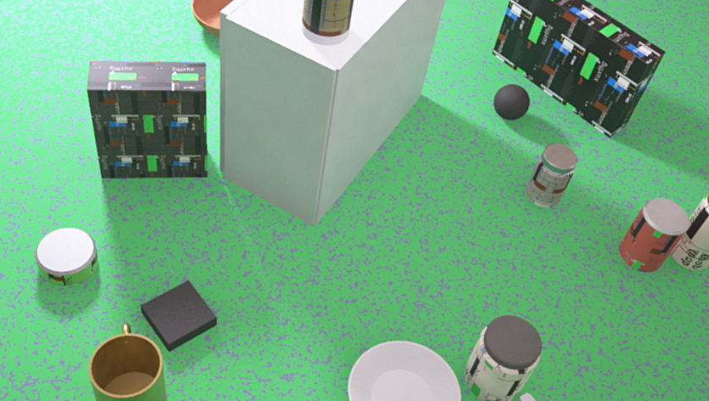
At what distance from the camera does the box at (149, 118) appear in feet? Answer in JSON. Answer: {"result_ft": 4.0}
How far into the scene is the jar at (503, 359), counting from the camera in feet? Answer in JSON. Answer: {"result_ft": 3.5}
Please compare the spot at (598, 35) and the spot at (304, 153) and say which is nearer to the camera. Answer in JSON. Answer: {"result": "spot at (304, 153)"}
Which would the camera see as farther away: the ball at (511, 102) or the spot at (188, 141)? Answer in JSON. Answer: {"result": "ball at (511, 102)"}
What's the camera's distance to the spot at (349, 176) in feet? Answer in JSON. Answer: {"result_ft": 4.4}
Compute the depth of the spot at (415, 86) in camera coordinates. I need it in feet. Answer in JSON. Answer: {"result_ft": 4.8}
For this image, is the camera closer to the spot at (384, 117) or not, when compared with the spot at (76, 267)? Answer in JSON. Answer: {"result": false}
